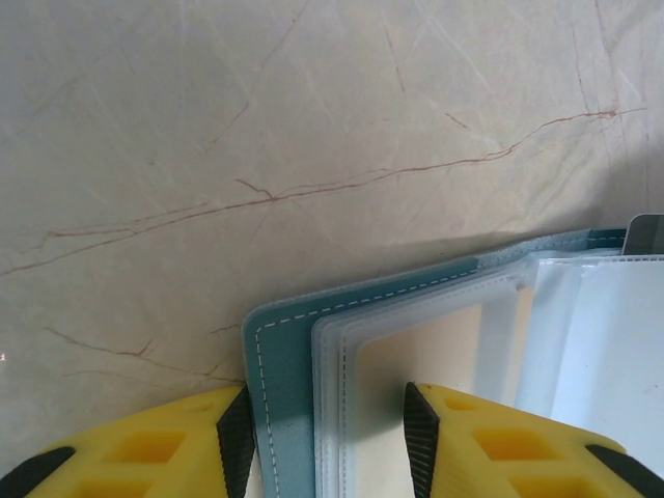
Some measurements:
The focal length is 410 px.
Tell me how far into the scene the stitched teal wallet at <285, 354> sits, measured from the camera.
0.082m

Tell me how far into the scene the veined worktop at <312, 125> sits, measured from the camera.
0.077m

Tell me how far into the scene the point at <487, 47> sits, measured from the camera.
0.087m

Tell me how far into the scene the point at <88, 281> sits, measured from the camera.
0.070m

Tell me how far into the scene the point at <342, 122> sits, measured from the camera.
0.080m

